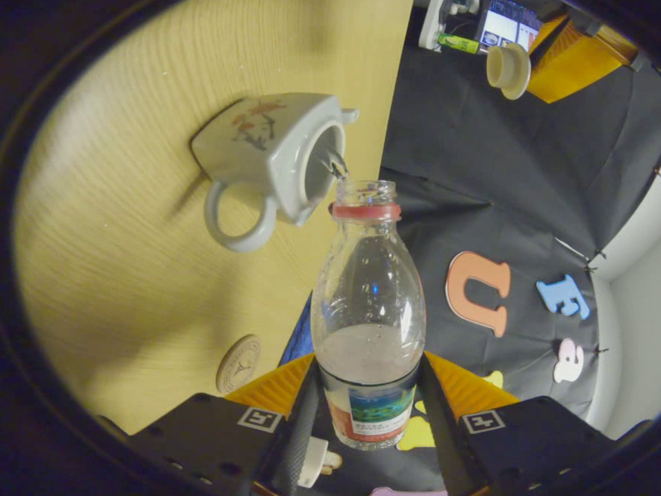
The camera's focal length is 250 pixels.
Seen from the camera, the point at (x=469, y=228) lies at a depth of 28.7 in.
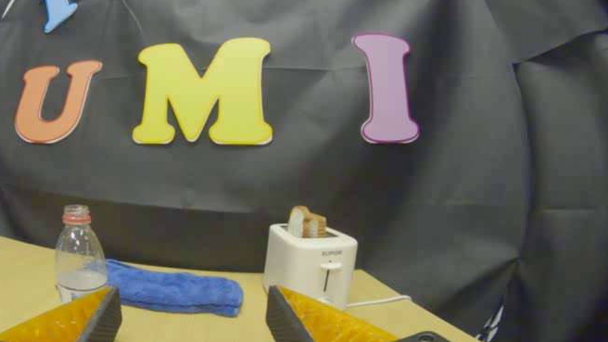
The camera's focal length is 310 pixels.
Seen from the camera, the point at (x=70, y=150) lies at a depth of 27.3 in.
